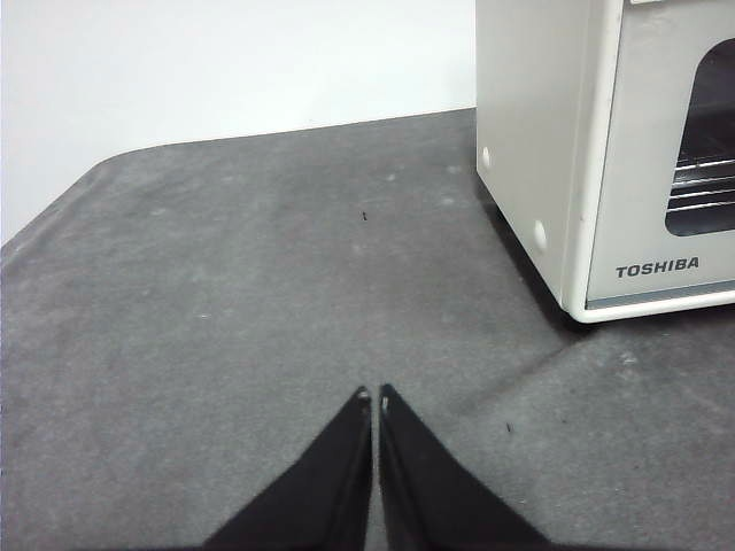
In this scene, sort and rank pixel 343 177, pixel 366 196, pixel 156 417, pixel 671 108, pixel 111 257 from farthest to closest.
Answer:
pixel 343 177 > pixel 366 196 > pixel 111 257 > pixel 156 417 > pixel 671 108

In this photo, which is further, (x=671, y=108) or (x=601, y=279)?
(x=601, y=279)

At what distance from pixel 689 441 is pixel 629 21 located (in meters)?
0.182

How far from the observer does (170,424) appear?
0.927 ft

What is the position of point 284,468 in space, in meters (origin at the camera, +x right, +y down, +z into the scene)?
(-0.044, 0.092, 0.250)

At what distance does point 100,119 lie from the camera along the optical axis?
2.226ft

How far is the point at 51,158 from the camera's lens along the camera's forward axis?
701mm

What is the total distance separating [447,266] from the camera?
0.383 meters

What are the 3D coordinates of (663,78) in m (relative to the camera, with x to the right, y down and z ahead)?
(0.113, -0.078, 0.207)

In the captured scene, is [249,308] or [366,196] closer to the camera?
[249,308]

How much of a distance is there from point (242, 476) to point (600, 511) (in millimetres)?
159

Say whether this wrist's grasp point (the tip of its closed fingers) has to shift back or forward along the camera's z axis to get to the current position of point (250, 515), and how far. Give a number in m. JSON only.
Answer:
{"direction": "back", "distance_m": 0.062}

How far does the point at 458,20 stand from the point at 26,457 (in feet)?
2.023

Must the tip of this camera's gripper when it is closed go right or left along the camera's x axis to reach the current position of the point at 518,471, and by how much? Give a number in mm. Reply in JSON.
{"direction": "right", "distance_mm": 64}

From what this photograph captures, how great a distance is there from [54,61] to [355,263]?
511 millimetres

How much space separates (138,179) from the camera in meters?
0.613

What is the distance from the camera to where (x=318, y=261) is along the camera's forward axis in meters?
0.411

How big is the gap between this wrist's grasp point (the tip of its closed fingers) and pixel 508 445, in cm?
14.1

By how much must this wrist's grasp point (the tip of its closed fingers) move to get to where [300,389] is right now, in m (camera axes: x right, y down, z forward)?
(-0.043, 0.037, 0.160)

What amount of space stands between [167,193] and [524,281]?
0.400 meters

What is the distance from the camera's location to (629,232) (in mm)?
247

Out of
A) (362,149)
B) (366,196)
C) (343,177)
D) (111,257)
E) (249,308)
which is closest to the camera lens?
(249,308)

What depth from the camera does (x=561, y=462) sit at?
9.34 inches

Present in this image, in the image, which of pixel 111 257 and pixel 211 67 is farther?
pixel 211 67

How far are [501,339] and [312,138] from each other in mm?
451

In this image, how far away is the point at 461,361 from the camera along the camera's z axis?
299 mm

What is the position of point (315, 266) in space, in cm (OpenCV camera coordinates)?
(-4.7, -0.7, 40.3)
